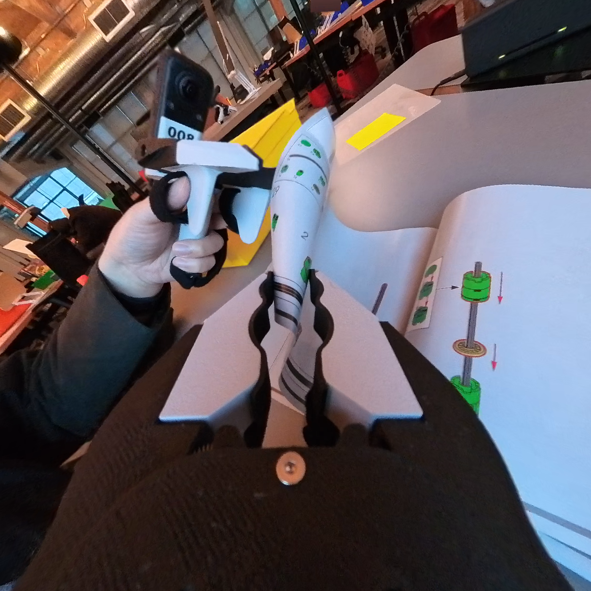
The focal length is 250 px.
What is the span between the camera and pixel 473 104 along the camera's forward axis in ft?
0.964

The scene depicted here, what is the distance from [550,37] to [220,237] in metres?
0.426

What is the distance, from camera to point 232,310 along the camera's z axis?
0.101 meters

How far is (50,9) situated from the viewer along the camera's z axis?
3828mm

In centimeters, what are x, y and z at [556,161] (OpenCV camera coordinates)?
(19.5, -10.0, 18.5)

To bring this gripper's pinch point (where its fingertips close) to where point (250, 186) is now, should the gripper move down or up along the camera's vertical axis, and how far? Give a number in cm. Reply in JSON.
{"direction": "up", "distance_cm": 7.3}

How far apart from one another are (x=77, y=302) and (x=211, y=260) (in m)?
0.144

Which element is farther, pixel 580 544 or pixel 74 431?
pixel 74 431

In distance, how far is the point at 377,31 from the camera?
407.3 cm

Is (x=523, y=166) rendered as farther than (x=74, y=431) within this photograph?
No

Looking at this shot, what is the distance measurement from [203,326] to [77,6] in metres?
7.174

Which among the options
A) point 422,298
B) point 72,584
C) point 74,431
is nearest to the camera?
point 72,584

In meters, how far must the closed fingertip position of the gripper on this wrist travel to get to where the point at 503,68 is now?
0.402

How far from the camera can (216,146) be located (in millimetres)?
147

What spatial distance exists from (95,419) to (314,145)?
35.9 cm

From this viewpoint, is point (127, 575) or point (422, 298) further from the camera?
point (422, 298)

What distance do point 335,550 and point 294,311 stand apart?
103 mm

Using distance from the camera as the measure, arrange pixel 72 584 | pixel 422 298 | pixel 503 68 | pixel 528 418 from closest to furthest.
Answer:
pixel 72 584, pixel 528 418, pixel 422 298, pixel 503 68

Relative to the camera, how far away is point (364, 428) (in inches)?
2.37

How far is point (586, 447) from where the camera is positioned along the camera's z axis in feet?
0.306

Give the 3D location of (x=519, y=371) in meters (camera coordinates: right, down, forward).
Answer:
(0.101, 0.034, 0.111)

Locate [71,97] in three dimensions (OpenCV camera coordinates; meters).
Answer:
(-4.303, -3.807, 4.758)

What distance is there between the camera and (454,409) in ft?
0.214

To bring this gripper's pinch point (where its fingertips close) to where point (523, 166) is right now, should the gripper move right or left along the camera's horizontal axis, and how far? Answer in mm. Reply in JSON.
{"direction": "right", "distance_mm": 184}

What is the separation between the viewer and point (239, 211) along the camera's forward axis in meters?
0.211

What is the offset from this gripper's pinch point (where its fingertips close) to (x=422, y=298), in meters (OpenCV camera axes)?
(0.081, 0.015, 0.003)

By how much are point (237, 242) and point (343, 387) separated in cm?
30.4
